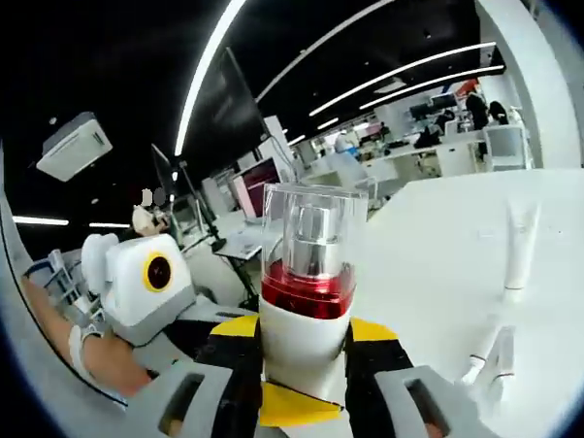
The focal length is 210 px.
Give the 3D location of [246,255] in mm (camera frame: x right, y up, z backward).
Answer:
(-140, -113, -618)

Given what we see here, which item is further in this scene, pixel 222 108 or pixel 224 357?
pixel 222 108

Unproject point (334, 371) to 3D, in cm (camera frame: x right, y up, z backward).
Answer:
(2.1, -8.0, -8.5)

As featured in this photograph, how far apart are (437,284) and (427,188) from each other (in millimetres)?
647

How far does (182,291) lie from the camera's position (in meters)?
0.131

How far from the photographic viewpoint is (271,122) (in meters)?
4.598

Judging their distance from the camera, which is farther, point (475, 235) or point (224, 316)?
point (475, 235)

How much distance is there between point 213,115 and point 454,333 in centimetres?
92.3

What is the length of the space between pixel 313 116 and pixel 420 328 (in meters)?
5.522

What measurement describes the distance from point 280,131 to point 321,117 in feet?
3.904

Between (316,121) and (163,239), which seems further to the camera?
(316,121)

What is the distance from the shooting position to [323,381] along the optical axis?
82mm

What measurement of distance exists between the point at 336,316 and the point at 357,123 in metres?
5.532

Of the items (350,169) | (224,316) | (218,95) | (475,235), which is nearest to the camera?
(224,316)

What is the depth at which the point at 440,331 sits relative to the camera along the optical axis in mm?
224

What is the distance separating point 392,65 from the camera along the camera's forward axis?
309.7cm

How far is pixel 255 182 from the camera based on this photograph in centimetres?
81.5

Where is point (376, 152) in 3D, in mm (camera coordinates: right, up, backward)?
(1135, 902, -2508)

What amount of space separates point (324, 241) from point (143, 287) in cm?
11.3

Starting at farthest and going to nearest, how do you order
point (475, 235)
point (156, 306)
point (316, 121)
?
point (316, 121)
point (475, 235)
point (156, 306)

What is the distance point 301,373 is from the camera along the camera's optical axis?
0.262ft

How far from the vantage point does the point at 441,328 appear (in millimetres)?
228

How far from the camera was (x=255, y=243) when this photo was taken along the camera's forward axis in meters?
0.679
